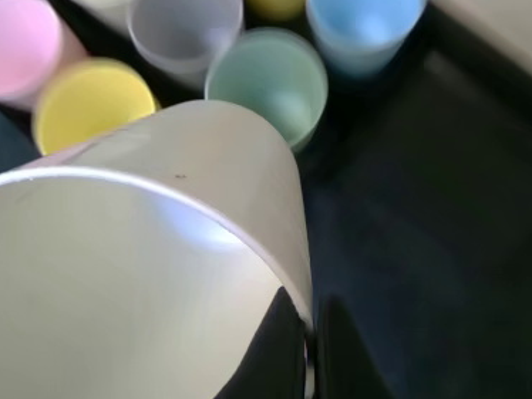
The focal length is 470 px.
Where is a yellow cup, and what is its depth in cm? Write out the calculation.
Pixel: (97, 98)
Edges: (33, 123), (139, 78)
Size in the image = √((139 - 33)² + (123 - 78)²) = 115 px
Physical size ≈ 7.0 cm
Distance from the camera = focal length × physical size / size in the image = 470 × 7.0 / 115 = 28.6 cm
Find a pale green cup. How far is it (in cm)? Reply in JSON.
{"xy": [268, 77], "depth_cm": 32.5}
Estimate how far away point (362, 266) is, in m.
0.347
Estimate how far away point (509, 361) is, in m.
0.331
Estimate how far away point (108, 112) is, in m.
0.312
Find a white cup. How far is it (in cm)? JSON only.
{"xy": [93, 270], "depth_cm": 11.7}
